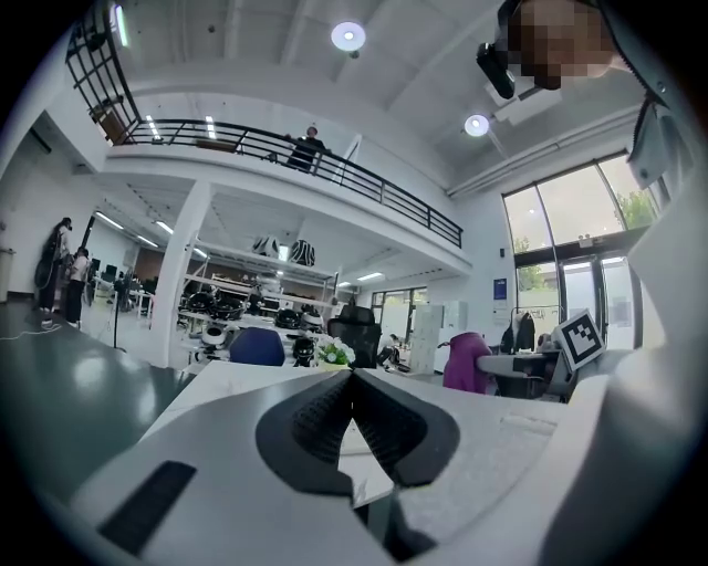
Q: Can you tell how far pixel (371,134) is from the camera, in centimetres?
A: 298.4 centimetres
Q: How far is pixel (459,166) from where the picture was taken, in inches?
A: 153.8 inches
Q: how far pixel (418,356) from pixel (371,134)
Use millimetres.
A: 5434 millimetres
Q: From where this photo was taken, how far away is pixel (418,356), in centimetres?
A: 388.0 centimetres
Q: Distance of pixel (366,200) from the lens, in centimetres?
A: 235.2 centimetres
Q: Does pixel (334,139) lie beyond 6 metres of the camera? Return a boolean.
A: False
